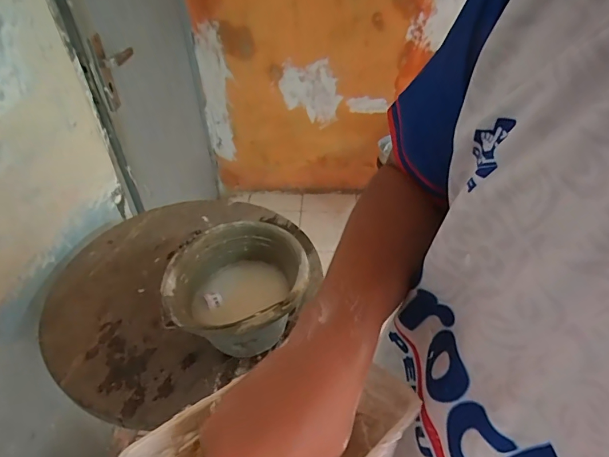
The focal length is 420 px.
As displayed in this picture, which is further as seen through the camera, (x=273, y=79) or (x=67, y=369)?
(x=273, y=79)

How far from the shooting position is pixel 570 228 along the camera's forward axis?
0.201 meters

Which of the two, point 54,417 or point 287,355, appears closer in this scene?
point 287,355

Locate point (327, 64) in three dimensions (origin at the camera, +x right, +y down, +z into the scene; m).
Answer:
(0.107, -0.754, 1.926)

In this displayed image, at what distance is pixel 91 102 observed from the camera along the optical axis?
1.224 m

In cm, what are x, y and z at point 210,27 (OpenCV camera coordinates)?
(-42.5, -91.2, 189.7)

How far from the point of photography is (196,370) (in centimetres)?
76.8

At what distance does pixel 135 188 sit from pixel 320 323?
1353 mm

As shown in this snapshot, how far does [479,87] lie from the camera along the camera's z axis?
0.252 metres

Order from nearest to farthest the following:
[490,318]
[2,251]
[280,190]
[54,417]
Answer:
[490,318] → [2,251] → [54,417] → [280,190]

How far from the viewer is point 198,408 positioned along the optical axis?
286 mm

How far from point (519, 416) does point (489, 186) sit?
135mm

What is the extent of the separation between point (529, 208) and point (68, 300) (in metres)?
0.936

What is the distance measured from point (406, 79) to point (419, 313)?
1.721m

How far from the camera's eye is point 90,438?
1155 mm

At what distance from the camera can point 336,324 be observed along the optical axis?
268mm

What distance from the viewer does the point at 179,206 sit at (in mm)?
1138

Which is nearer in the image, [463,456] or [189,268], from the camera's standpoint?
[463,456]

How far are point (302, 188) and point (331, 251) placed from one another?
0.465 meters

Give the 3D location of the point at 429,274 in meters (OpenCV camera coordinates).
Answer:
(0.092, 0.033, 0.306)

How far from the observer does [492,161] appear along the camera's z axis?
0.232m

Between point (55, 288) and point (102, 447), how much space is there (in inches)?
22.47

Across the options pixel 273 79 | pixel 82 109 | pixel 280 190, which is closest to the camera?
pixel 82 109
